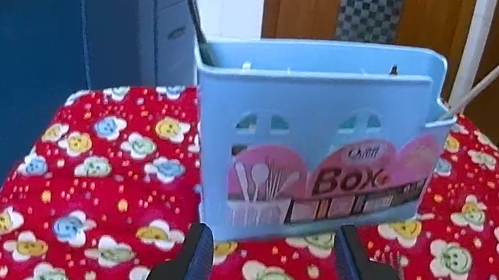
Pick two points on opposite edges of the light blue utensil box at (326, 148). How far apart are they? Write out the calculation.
Actual size ≈ 14.4 cm
Edge pixels: (324, 41), (328, 232)
Size in the image = √((328 − 324)² + (232 − 41)²) = 191 px
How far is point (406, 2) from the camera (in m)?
1.263
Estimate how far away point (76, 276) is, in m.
0.194
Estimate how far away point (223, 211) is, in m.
0.232
